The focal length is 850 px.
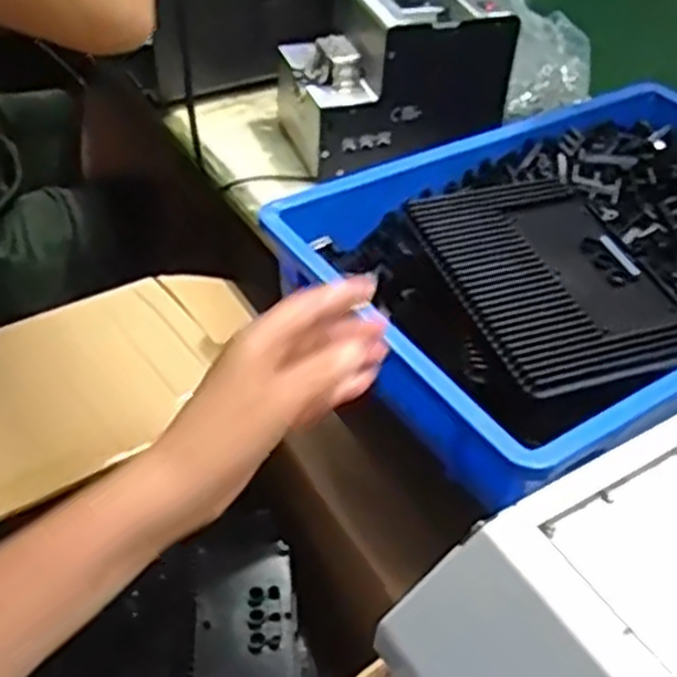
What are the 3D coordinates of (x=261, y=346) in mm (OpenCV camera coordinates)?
(-39, 4, 437)

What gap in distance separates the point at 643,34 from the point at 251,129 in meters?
1.104

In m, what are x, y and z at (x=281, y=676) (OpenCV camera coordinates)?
(-0.038, 0.226, 0.563)

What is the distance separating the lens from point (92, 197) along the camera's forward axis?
1.077 metres

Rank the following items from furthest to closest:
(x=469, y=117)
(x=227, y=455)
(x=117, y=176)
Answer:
(x=117, y=176) > (x=469, y=117) > (x=227, y=455)

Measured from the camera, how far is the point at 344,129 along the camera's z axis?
0.754 meters

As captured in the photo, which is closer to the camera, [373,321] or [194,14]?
[373,321]

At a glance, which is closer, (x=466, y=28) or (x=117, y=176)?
(x=466, y=28)

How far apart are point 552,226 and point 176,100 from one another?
43.8 centimetres

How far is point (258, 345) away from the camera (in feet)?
1.431

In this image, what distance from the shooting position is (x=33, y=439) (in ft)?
2.426

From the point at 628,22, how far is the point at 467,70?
1032 millimetres

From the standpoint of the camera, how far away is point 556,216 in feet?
1.983

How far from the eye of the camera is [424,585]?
34.5 centimetres

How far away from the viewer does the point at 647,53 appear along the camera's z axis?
1693mm

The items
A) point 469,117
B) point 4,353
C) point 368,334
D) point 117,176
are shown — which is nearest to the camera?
point 368,334

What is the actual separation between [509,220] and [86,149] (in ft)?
2.198

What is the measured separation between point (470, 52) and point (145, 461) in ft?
1.661

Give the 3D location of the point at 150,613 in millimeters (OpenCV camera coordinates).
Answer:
(-129, 189, 583)

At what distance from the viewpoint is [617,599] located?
1.057ft

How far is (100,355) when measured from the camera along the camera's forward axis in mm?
752

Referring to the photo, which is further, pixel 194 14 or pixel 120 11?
pixel 194 14

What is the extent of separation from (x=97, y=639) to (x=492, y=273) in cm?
36.1
